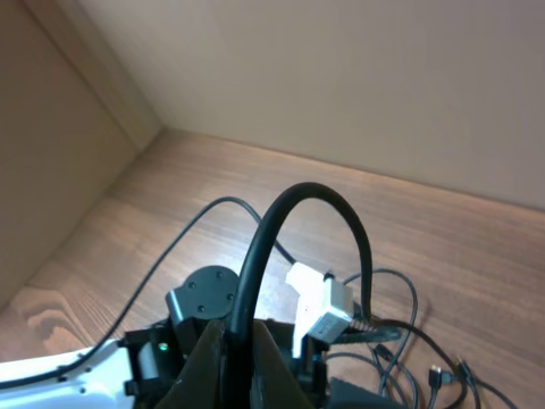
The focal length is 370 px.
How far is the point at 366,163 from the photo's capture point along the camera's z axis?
0.759m

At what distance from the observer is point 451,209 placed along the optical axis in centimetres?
66.4

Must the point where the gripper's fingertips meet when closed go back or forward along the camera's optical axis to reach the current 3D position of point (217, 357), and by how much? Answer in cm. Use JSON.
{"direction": "back", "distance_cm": 2.3}

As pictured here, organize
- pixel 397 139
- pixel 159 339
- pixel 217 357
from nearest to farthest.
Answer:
pixel 217 357 < pixel 159 339 < pixel 397 139

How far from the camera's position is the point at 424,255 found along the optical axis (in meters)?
0.630

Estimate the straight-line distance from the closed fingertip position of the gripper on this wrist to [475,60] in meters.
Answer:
0.516

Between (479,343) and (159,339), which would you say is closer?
(159,339)

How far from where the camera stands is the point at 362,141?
0.712m

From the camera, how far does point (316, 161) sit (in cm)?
83.0

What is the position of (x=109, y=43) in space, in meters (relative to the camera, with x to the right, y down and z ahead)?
(-0.420, -0.414, 0.908)

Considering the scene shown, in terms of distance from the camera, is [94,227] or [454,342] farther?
[94,227]

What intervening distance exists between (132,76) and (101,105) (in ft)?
0.394

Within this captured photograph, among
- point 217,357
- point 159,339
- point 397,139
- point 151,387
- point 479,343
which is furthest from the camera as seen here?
point 397,139

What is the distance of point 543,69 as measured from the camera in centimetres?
45.2

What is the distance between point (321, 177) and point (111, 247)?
0.531 meters

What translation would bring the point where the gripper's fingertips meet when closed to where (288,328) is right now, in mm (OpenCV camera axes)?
(25, 90, 278)

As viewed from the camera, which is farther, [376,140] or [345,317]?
[376,140]

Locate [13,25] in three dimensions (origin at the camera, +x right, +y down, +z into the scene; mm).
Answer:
(-558, -386, 735)

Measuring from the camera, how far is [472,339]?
53.7 cm

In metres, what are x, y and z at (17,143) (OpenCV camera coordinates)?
(-0.593, -0.142, 0.800)

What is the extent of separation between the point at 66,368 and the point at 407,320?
1.543 ft

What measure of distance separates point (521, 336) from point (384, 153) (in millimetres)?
353

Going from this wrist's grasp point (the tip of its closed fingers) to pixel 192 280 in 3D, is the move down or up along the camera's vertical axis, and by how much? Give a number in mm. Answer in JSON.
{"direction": "down", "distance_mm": 34}

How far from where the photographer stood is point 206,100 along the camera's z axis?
88.6cm

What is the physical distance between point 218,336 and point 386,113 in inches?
23.89

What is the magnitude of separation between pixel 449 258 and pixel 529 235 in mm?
119

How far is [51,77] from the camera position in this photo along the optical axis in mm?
824
